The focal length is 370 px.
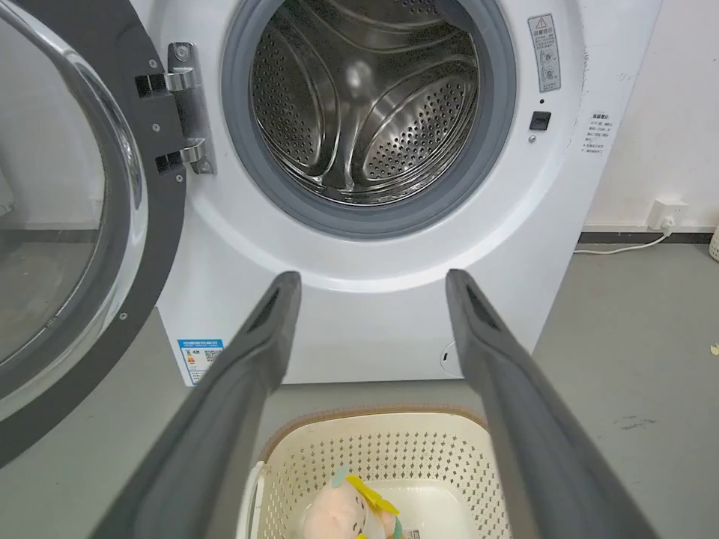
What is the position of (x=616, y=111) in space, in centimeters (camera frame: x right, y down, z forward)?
(30.0, -18.6, 40.0)

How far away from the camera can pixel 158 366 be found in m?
0.718

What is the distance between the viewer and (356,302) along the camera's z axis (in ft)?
1.794

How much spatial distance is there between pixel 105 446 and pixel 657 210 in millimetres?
1481

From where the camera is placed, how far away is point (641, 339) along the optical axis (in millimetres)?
787

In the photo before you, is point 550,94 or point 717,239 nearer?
point 550,94

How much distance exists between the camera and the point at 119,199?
30.3cm

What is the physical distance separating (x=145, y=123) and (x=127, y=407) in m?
0.518

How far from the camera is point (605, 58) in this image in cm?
37.1

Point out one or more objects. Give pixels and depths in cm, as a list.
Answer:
- silver drum (362, 112): 76.1 cm
- grey floor (654, 389): 67.3 cm
- cream basket (370, 450): 50.0 cm
- shiny hinge (186, 112): 40.9 cm
- washing machine door (18, 246): 30.2 cm
- white washing machine (370, 329): 57.6 cm

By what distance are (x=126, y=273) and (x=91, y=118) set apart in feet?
0.381

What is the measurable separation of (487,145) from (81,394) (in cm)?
51.9

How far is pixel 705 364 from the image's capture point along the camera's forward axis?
2.362 ft

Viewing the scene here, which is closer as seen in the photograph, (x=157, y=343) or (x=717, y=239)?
(x=157, y=343)

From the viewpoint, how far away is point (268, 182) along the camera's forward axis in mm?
463

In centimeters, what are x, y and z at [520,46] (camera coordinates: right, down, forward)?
(17.5, -24.5, 38.1)

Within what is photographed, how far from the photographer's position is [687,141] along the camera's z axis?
0.955 meters
